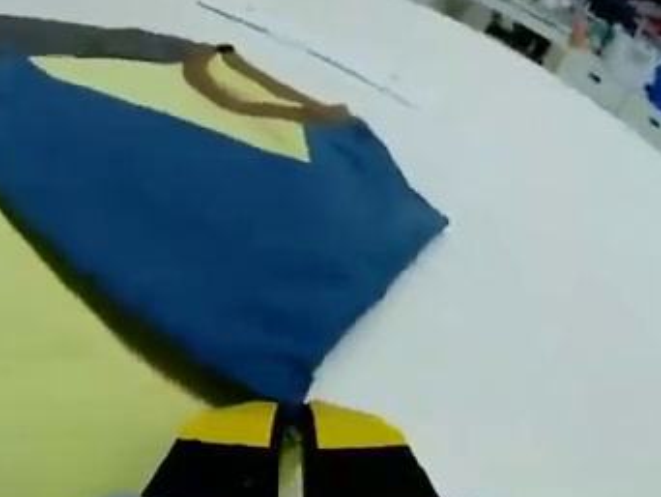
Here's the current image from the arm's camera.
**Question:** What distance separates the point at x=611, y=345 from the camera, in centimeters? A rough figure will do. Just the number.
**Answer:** 19

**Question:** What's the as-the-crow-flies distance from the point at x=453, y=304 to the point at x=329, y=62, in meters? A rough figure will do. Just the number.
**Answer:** 0.26

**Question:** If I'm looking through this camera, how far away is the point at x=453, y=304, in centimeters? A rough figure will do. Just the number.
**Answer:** 18

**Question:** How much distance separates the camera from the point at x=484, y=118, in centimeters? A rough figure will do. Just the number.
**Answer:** 35

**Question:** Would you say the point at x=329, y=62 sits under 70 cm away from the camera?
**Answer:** yes

